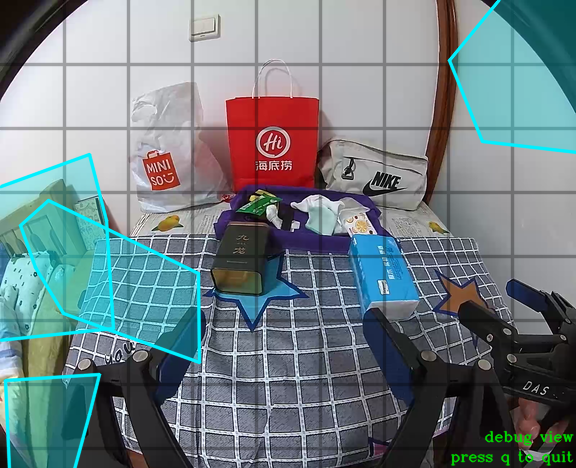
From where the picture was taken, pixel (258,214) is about 446mm away.
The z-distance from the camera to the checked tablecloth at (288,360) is 275mm.
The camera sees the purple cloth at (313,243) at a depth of 427mm.
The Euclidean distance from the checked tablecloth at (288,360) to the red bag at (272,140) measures 484mm.
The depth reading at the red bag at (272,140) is 506mm.
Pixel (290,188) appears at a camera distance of 577mm.
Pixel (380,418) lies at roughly 201mm from the camera.
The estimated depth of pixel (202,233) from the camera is 481mm.
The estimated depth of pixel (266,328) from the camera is 308mm.
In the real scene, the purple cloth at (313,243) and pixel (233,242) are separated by 155mm, point to point.
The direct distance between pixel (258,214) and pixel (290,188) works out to 175mm.
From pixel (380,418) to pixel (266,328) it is 210mm.
